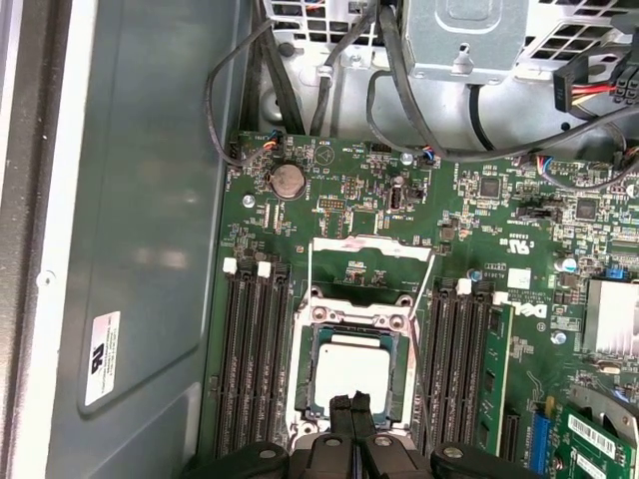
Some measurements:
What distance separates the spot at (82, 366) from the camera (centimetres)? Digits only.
12.7
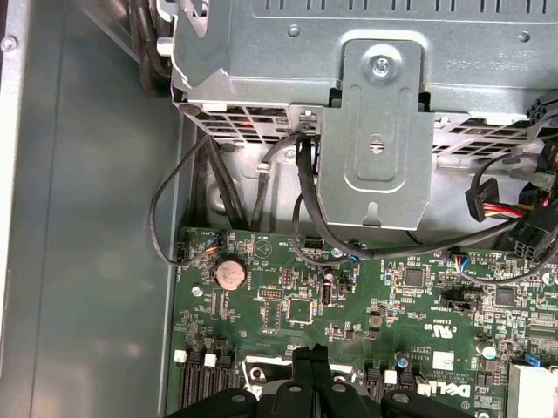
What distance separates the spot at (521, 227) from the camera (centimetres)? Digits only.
14.7
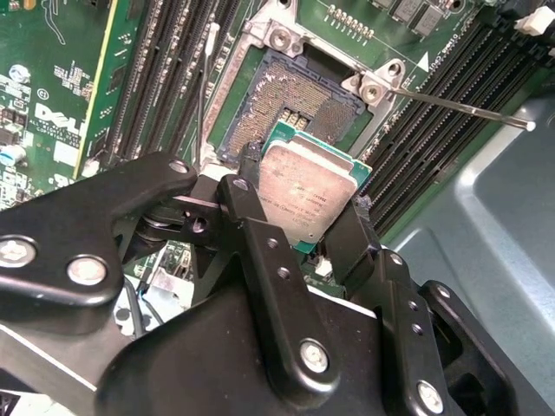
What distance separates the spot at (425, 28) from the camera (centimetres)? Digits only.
13.6
